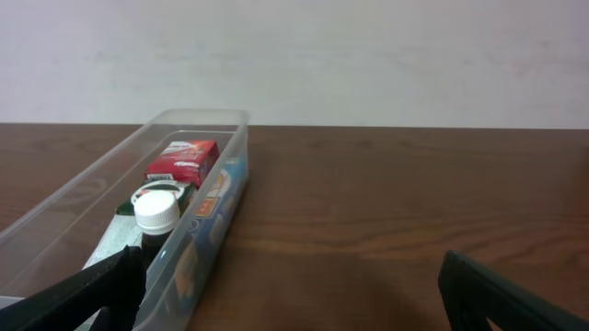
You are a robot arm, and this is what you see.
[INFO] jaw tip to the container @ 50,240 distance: 26.0 cm.
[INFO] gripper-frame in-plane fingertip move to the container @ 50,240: Left by 20.6 cm, down by 9.2 cm.
